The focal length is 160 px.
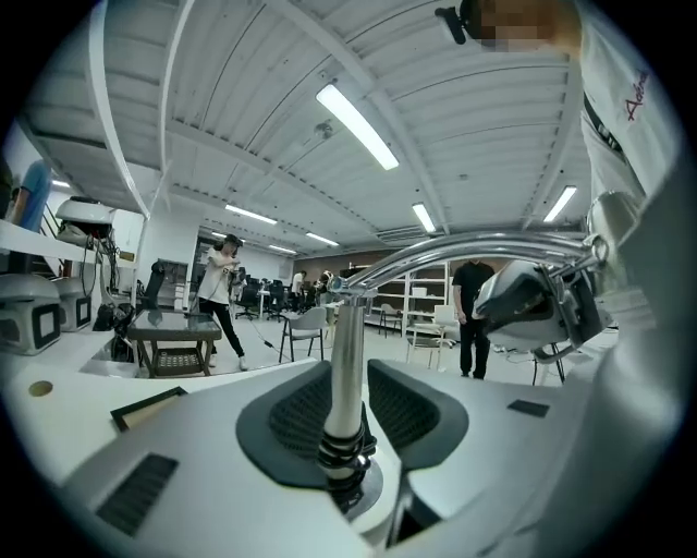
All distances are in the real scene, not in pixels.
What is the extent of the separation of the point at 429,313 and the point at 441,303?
0.44 meters

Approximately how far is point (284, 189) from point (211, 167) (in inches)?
56.75

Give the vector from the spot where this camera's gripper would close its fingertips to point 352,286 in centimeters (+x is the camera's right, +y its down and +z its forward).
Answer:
(-0.3, -4.7, 0.4)

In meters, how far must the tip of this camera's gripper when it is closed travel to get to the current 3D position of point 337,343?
0.02

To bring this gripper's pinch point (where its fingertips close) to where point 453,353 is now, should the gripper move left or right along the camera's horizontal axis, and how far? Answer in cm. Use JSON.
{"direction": "right", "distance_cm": 194.6}

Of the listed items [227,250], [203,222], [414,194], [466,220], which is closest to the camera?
[227,250]

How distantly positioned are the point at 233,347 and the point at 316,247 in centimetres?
409.2

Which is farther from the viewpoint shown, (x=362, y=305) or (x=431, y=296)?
(x=431, y=296)

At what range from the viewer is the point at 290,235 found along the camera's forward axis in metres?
5.03

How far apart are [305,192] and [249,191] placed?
1347mm

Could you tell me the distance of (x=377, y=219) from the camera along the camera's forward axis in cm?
405.8

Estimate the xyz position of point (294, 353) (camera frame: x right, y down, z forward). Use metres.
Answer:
(-0.749, 1.135, 2.224)

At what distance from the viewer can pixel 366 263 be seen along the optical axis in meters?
5.06

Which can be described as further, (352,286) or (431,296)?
(431,296)

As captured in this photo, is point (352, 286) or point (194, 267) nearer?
point (352, 286)

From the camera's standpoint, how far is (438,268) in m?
4.24

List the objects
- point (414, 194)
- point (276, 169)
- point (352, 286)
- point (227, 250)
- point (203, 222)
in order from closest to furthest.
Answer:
point (352, 286) → point (227, 250) → point (276, 169) → point (414, 194) → point (203, 222)

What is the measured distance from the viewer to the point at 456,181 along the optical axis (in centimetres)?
218.6

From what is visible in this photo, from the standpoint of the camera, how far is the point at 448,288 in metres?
3.54

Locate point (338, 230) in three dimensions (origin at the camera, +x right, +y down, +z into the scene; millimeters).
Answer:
(-231, -1414, 4928)

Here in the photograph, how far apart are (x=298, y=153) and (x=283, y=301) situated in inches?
138.54

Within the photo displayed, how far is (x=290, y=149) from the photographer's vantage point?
1.67m

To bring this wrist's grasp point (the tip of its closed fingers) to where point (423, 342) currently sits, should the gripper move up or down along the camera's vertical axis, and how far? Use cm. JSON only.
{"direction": "down", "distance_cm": 77.7}

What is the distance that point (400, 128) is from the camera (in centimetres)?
129.1

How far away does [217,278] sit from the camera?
1519 millimetres

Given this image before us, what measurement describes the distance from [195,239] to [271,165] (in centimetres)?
385.2

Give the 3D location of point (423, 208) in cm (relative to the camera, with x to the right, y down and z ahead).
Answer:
(134.3, -117.8, 258.0)
